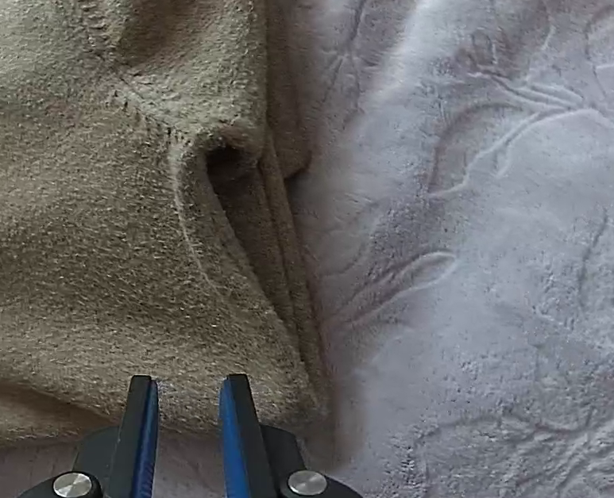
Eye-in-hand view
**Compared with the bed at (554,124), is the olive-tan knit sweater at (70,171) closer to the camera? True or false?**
False

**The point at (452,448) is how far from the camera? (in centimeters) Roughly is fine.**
14cm

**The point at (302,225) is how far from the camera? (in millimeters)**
183mm

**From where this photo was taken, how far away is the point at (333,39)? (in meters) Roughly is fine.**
0.19m

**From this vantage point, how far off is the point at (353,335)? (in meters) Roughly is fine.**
0.17m

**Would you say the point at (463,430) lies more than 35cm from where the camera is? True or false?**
False

